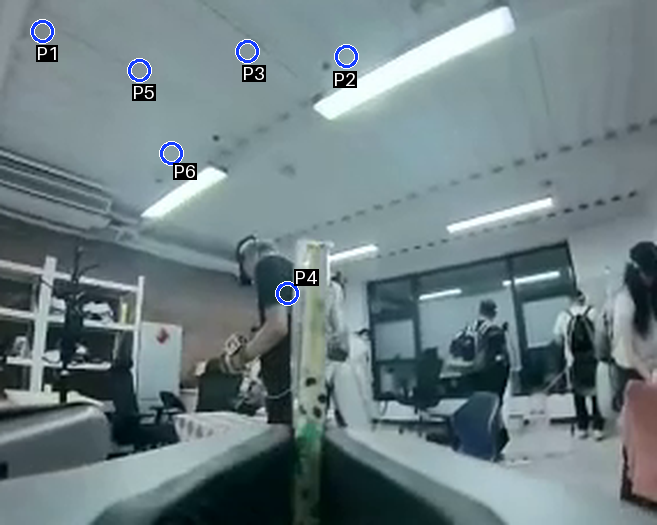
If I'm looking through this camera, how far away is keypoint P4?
135 centimetres
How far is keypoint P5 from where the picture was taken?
191 centimetres
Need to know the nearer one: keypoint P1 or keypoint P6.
keypoint P1
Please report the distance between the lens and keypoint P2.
201 centimetres
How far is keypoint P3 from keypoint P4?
156 centimetres
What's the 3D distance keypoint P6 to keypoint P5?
99 centimetres
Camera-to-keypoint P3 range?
191 centimetres
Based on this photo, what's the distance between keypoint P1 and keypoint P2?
189 centimetres
